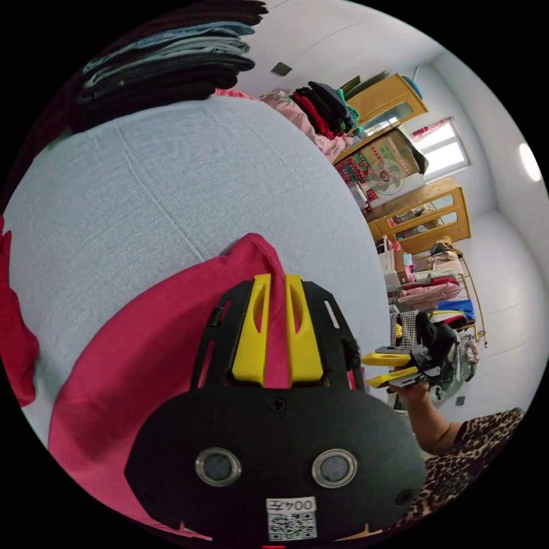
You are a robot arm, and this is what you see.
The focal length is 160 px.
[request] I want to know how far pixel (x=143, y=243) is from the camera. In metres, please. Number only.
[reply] 0.12
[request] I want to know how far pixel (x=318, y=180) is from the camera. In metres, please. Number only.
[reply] 0.34
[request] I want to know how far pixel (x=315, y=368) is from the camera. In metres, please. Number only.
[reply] 0.06
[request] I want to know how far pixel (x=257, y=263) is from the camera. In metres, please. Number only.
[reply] 0.17
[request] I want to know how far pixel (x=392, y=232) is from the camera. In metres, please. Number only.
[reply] 2.14
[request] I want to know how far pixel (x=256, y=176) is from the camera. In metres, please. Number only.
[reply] 0.22
